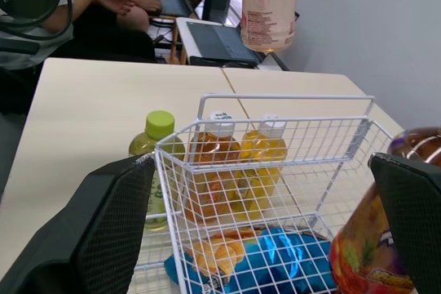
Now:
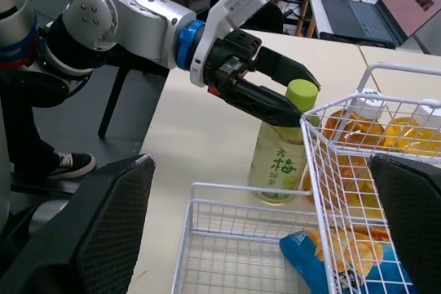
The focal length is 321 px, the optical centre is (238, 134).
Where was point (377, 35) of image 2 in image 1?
[240, 55]
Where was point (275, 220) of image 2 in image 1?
[157, 245]
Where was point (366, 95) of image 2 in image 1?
[206, 121]
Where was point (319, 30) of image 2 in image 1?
[189, 55]
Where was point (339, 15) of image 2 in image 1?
[205, 39]
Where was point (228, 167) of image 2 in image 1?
hidden
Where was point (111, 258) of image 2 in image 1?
on the gripper
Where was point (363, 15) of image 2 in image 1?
[227, 38]
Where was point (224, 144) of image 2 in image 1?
hidden
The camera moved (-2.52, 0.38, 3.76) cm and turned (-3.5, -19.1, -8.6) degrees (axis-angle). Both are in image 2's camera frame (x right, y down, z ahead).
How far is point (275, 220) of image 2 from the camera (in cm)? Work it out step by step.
Match in image 1: (157, 245)
Lens distortion: small
Without the rotation = (157, 245) rotated by (3.5, 19.1, 8.6) degrees = (252, 215)
Disparity in x = 252 - 275 = -23 px
Pixels from centre = 252 - 238 = 14 px
Depth = (focal length * move right - pixels from centre * move ahead) / disparity = (321 * (-2.52) - 14 * 3.76) / (-23) = (-808.92 - 52.64) / (-23) = -861.56 / (-23) = 37.5 cm
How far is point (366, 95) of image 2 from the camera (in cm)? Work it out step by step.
Match in image 1: (206, 121)
Lens distortion: small
Without the rotation = (206, 121) rotated by (3.5, 19.1, 8.6) degrees = (318, 104)
Disparity in x = 318 - 366 = -48 px
Pixels from centre = 318 - 238 = 80 px
Depth = (focal length * move right - pixels from centre * move ahead) / disparity = (321 * (-2.52) - 80 * 3.76) / (-48) = (-808.92 - 300.8) / (-48) = -1109.72 / (-48) = 23.1 cm
